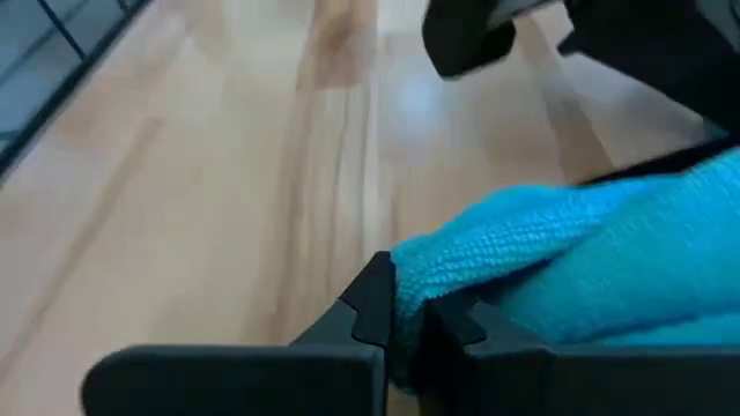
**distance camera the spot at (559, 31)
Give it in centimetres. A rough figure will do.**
About 22cm.

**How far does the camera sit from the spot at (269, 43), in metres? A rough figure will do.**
About 0.26m from the camera.

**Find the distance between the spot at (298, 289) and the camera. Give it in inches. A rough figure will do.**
Looks like 5in.

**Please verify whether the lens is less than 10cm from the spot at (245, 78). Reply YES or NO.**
NO.

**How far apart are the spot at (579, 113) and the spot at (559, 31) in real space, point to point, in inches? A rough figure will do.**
approx 3in

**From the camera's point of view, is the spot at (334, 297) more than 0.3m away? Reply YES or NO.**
NO.

